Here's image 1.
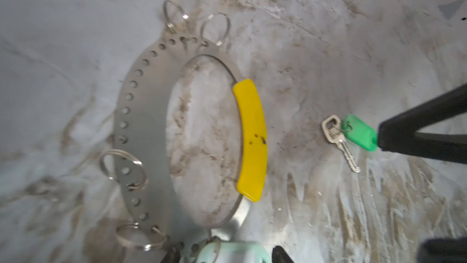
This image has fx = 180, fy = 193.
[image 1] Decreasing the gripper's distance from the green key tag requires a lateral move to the right.
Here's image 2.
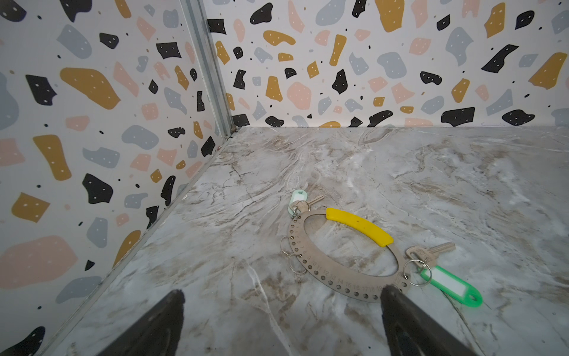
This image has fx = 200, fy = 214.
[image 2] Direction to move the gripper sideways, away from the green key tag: left.
